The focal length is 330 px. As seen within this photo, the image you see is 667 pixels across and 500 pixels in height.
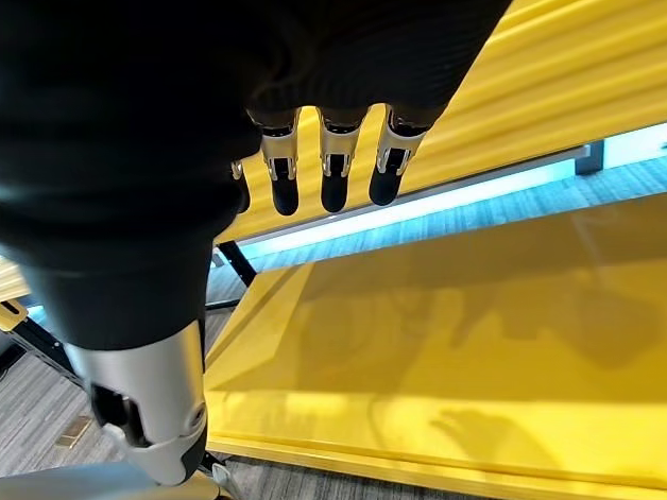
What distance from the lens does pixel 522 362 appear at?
398 millimetres

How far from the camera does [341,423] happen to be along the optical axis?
440mm

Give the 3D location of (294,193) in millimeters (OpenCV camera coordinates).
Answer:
(-21, -31, 184)

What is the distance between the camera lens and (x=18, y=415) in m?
1.191

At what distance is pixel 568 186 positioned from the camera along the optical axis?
2.847 ft

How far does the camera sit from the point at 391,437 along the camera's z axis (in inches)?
15.60

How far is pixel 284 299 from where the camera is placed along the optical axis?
712 mm

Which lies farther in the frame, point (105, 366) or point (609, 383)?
point (609, 383)

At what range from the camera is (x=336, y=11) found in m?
0.059

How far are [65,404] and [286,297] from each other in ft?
3.489

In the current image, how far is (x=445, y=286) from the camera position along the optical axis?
0.541 metres

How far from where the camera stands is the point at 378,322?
544 millimetres

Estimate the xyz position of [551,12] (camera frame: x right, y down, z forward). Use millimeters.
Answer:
(79, -86, 129)

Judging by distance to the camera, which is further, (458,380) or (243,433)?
(243,433)

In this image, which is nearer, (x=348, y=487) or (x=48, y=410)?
(x=348, y=487)

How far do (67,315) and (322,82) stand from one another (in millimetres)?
68

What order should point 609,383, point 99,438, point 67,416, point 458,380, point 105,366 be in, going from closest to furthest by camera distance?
point 105,366, point 609,383, point 458,380, point 99,438, point 67,416

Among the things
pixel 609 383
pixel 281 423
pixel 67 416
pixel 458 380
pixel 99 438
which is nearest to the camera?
pixel 609 383

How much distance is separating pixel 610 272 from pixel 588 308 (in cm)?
6.5

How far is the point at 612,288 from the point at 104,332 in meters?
0.524

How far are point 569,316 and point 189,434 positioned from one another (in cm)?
46.2

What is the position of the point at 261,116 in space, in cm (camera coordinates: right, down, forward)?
(-2.6, -4.9, 12.3)

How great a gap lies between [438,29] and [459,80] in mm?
19
